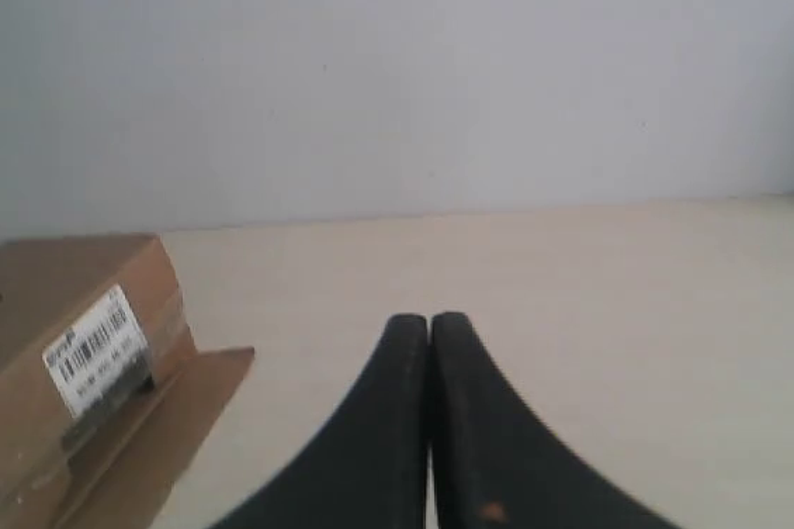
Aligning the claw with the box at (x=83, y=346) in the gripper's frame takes 200 millimeters to the left and 171 millimeters down.
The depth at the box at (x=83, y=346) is 419 millimeters.
